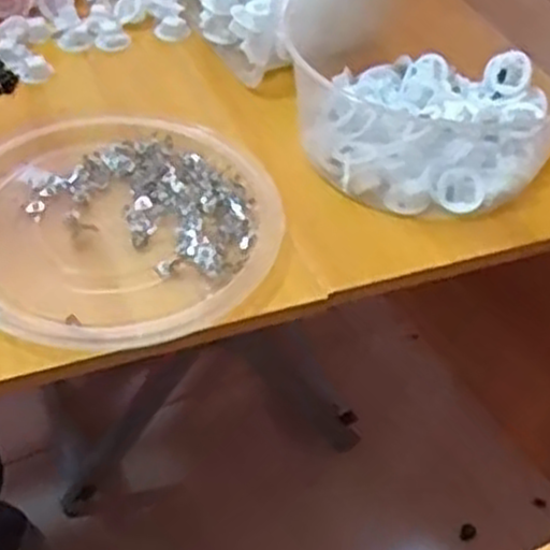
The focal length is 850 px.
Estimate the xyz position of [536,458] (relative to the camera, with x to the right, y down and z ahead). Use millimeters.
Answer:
(329, 233, 1112)

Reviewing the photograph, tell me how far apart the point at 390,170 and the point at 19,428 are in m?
0.59

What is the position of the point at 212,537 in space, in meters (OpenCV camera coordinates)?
(-0.075, 0.315, 1.010)

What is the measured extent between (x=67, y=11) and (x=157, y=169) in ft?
0.81

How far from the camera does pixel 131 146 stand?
646 mm

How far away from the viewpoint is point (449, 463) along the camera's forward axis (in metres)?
1.13

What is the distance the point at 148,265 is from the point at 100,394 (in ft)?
1.61

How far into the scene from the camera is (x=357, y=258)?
0.60 m

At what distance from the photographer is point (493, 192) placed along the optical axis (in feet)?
2.07

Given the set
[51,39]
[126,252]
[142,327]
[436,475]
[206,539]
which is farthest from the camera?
[436,475]

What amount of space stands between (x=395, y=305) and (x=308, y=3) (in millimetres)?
567

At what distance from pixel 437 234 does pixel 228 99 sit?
0.23 m

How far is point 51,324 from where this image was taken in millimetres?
518

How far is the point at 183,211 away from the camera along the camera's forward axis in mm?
603

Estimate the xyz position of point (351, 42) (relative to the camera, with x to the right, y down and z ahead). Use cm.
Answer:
(6.3, -19.4, 73.0)

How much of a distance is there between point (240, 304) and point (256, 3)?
0.32 meters

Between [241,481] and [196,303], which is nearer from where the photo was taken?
[196,303]

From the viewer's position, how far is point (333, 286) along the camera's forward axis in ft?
1.85

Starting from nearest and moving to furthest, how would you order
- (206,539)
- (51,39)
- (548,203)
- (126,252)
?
(126,252) → (548,203) → (51,39) → (206,539)

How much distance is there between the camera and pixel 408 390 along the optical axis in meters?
1.15

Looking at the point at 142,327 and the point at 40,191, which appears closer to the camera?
the point at 142,327

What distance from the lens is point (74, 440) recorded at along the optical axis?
1.03m

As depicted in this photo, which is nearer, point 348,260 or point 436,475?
point 348,260
